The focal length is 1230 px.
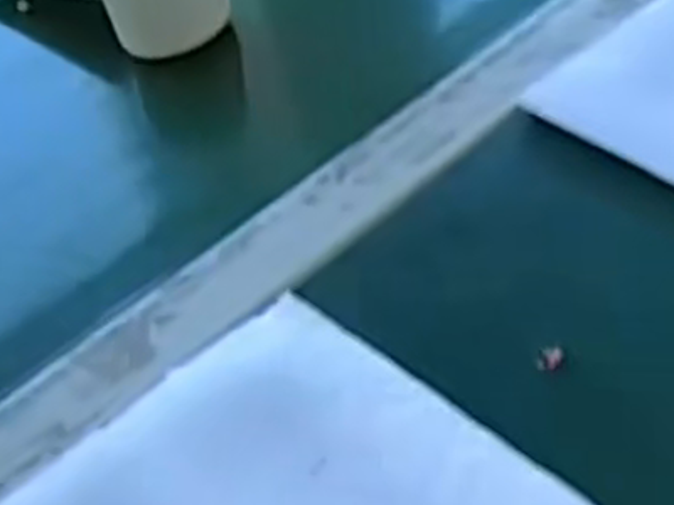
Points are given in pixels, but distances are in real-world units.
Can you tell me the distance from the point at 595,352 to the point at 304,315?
99mm

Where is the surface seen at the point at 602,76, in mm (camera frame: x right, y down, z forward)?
(111, -74, 509)

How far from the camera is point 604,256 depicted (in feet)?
1.479

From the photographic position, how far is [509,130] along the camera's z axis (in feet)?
1.649

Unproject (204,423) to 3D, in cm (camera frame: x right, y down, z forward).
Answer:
(-4.1, 5.3, 38.7)

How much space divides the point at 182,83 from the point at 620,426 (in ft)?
1.059

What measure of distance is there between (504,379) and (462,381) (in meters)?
0.015

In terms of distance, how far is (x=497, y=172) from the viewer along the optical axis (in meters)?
0.488

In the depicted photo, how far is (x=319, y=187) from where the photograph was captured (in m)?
0.505

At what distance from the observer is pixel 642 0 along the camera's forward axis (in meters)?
0.554

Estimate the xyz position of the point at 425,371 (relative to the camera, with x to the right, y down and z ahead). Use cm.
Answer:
(2.9, 3.8, 39.8)

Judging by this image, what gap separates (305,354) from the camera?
0.405 metres

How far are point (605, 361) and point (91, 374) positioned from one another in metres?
0.180

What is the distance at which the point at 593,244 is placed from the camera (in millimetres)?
455

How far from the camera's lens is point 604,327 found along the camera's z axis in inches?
16.82

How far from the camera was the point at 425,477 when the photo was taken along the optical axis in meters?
0.366
